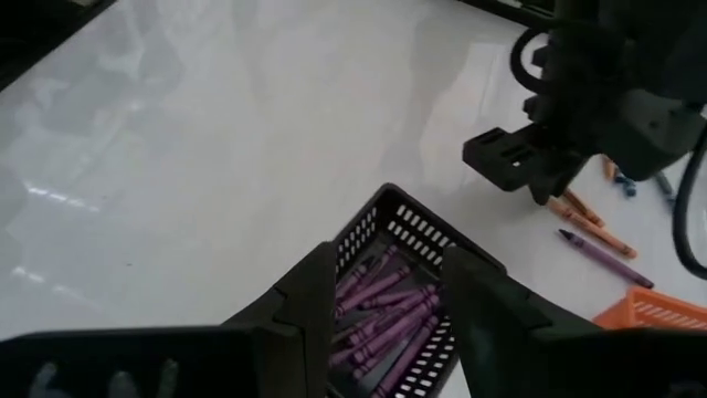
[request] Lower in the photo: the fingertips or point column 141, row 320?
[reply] point column 141, row 320
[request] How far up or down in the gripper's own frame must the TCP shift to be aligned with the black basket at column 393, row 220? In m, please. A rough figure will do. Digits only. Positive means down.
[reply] 0.07
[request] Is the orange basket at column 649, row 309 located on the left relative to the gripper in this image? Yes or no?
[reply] no
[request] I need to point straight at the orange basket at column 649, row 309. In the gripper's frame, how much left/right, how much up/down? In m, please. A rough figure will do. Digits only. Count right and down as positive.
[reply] [0.22, 0.12]
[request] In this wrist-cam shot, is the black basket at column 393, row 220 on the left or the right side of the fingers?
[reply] right
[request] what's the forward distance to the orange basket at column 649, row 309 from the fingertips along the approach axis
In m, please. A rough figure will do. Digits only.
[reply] 0.13
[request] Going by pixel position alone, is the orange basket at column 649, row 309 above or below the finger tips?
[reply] below
